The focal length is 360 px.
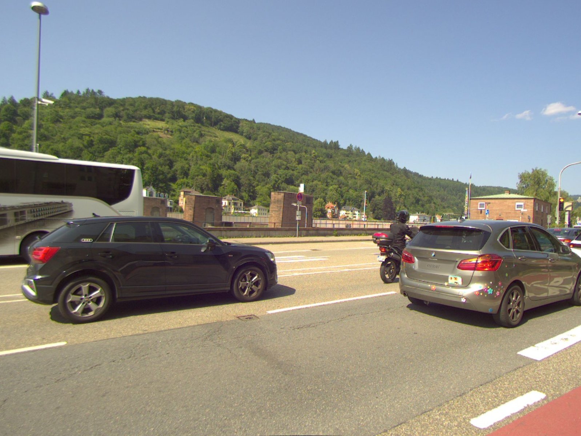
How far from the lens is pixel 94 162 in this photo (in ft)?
44.0

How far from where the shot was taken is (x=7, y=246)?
39.4ft

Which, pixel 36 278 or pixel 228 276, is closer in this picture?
pixel 36 278

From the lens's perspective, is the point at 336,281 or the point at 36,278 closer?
the point at 36,278

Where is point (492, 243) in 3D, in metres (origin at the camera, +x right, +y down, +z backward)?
(2.93, 0.36, -5.06)

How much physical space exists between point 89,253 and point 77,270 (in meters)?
0.41

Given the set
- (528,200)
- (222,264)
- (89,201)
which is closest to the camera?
(222,264)

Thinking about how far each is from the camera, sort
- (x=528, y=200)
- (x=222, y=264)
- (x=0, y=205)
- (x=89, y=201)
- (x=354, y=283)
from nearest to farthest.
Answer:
1. (x=222, y=264)
2. (x=354, y=283)
3. (x=0, y=205)
4. (x=89, y=201)
5. (x=528, y=200)

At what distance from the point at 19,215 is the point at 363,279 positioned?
1132 centimetres

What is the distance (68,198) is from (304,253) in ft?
30.7

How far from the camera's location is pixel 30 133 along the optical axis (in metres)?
16.4

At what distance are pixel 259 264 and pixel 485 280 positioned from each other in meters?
3.92

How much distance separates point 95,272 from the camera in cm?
557

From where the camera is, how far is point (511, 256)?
520 cm

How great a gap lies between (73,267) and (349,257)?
1073 centimetres

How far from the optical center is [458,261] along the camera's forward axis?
5.17 meters

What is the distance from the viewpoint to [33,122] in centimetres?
1653

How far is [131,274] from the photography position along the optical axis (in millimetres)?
5582

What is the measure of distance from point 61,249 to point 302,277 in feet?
17.9

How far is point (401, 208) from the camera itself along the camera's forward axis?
9.06 metres

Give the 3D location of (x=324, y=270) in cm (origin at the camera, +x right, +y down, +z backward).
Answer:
(102, 147, -1042)

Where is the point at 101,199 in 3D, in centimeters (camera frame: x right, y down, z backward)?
(-696, -67, -1356)

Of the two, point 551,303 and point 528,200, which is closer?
point 551,303
